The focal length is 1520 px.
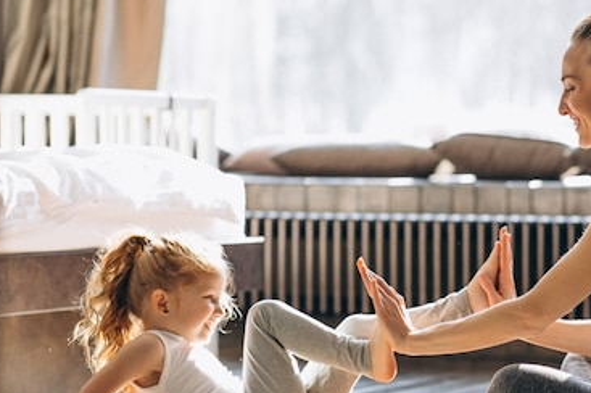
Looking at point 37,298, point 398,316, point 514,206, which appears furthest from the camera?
point 514,206

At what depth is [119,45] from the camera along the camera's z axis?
562 cm

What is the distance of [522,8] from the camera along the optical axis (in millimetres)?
5490

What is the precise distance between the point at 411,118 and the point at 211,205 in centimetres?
203

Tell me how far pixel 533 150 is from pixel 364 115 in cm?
95

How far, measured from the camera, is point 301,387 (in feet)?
8.87

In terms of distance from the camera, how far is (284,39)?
19.3 feet

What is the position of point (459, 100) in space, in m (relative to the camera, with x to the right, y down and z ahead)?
(0.60, -0.35, 5.57)

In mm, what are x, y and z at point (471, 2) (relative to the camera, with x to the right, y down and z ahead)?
(648, -717, 5587)

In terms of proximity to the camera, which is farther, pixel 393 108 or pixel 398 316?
pixel 393 108

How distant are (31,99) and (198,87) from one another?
1011mm

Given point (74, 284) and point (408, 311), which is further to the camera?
point (74, 284)

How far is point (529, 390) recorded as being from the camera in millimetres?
2359

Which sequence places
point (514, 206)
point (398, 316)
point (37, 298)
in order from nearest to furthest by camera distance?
point (398, 316) → point (37, 298) → point (514, 206)

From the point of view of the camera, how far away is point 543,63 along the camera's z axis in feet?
17.8

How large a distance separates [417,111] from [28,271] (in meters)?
2.58

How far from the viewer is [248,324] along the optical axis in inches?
106

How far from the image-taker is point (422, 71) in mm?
5646

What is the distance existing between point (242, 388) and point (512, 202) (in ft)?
7.48

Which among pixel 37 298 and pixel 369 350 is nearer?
pixel 369 350

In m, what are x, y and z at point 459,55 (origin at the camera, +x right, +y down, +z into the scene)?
(0.61, -0.52, 5.58)

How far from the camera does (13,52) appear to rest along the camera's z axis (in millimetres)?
5505

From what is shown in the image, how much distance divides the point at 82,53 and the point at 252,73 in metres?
0.69
